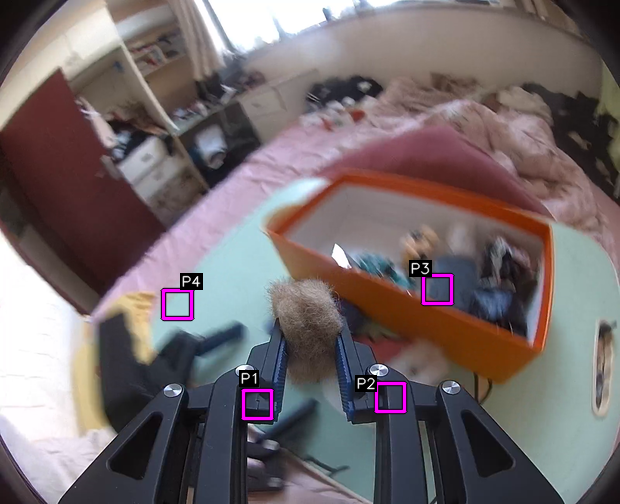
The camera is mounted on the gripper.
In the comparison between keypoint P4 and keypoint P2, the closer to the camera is keypoint P2.
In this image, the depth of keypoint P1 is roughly 0.066 meters.
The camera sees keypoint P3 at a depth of 0.181 meters.
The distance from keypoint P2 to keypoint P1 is 0.043 meters.
